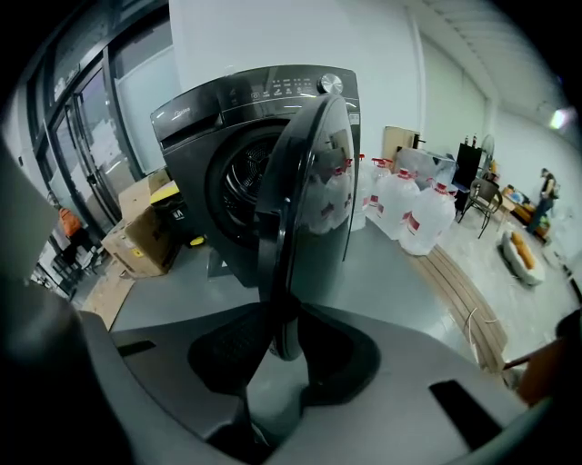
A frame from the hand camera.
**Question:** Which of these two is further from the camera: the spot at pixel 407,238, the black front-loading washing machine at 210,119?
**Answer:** the spot at pixel 407,238

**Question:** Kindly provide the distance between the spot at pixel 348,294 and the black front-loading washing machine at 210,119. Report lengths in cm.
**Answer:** approx. 82.7 cm

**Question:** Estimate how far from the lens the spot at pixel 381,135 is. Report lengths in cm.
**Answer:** approx. 101.8 cm

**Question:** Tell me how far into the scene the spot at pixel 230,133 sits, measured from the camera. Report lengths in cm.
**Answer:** approx. 27.6 cm

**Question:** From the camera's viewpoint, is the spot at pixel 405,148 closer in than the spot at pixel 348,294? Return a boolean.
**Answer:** false

